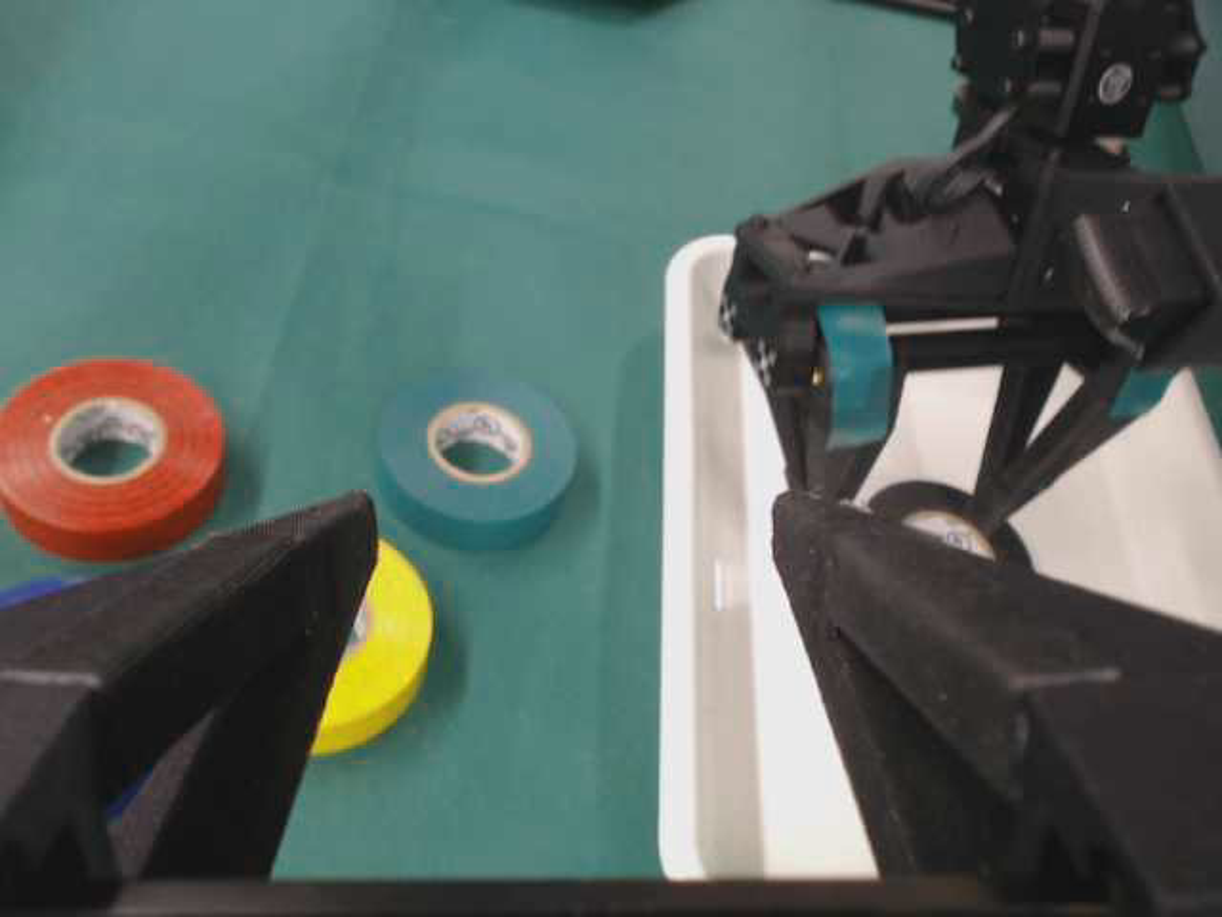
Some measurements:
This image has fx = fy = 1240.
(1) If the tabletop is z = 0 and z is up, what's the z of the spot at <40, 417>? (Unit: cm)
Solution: 1.6 cm.
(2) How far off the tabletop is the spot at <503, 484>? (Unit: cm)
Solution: 1.7 cm.
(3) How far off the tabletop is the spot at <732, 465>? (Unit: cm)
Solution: 0.0 cm.
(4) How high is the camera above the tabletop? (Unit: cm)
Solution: 35.3 cm.
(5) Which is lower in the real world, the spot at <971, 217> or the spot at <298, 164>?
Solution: The spot at <298, 164>.
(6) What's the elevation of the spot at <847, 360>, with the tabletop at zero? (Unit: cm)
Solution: 13.7 cm.
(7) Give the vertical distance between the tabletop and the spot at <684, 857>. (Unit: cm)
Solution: 4.0 cm.
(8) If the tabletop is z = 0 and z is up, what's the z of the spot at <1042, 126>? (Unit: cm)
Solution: 18.7 cm.
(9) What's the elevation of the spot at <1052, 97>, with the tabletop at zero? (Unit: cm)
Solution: 19.5 cm.
